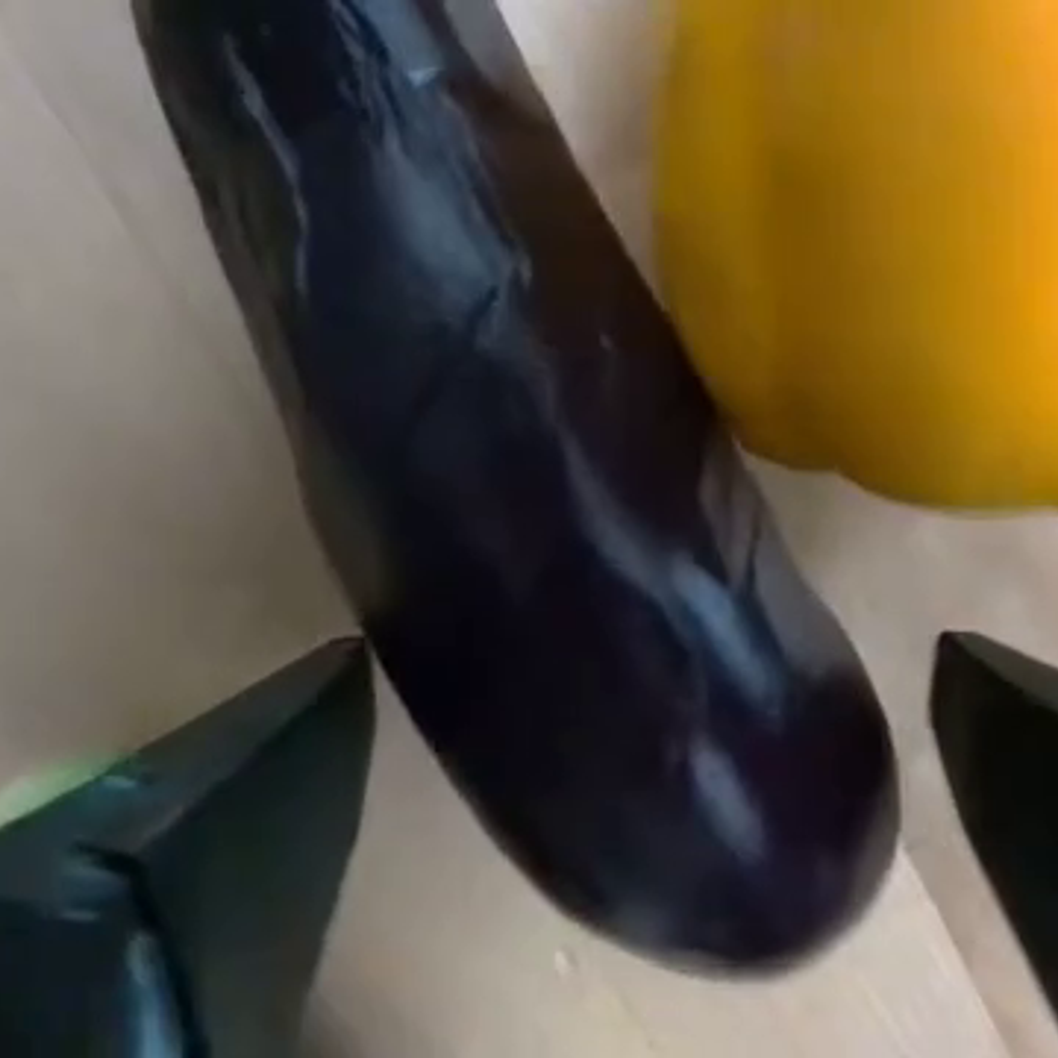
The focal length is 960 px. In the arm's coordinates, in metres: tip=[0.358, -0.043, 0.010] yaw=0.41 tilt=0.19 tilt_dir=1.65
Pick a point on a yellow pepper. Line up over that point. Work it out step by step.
Yellow pepper: pixel (1053, 236)
Where the gripper would land: (645, 694)
Offset right in the image ≈ 0.019 m
Offset up in the image ≈ 0.046 m
Image right, in the arm's axes = (cos(yaw), sin(yaw)) = (cos(0.41), sin(0.41)) = (0.917, 0.399)
Image up, in the arm's axes = (-sin(yaw), cos(yaw)) = (-0.399, 0.917)
Move = offset right × image right + offset up × image up = 0.019 × (0.917, 0.399) + 0.046 × (-0.399, 0.917) = (-0.001, 0.050) m
Goal = tip + move = (0.358, -0.043) + (-0.001, 0.050) = (0.357, 0.007) m
Length of the move = √((-0.001)² + 0.050²) = 0.050 m
Already lined up (within 0.02 m)? 0.050 ≥ 0.02, so no
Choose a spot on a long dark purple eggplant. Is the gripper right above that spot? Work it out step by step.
Long dark purple eggplant: pixel (524, 501)
Where the gripper would land: (645, 694)
Offset right in the image ≈ -0.014 m
Offset up in the image ≈ 0.027 m
Image right, in the arm's axes = (cos(yaw), sin(yaw)) = (cos(0.41), sin(0.41)) = (0.917, 0.399)
Image up, in the arm's axes = (-sin(yaw), cos(yaw)) = (-0.399, 0.917)
Move = offset right × image right + offset up × image up = -0.014 × (0.917, 0.399) + 0.027 × (-0.399, 0.917) = (-0.024, 0.019) m
Goal = tip + move = (0.358, -0.043) + (-0.024, 0.019) = (0.334, -0.024) m
Length of the move = √((-0.024)² + 0.019²) = 0.031 m
Lined up (within 0.02 m)? 0.031 ≥ 0.02, so no
